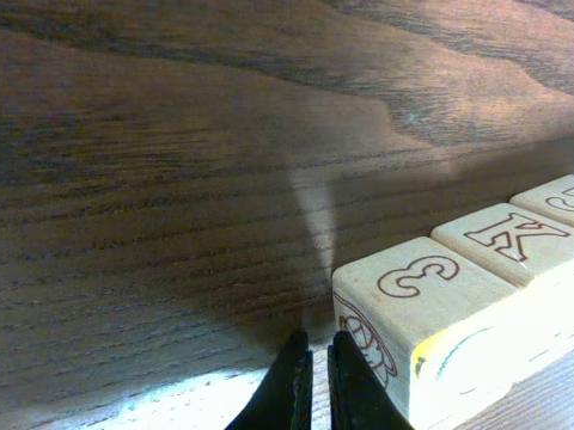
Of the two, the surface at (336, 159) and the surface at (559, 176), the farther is the surface at (559, 176).
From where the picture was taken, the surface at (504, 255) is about 0.086 m away.
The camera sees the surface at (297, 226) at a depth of 0.086 m.
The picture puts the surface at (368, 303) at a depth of 0.080 m.
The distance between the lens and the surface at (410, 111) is 0.087 m.
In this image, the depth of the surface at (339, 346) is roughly 0.082 m.
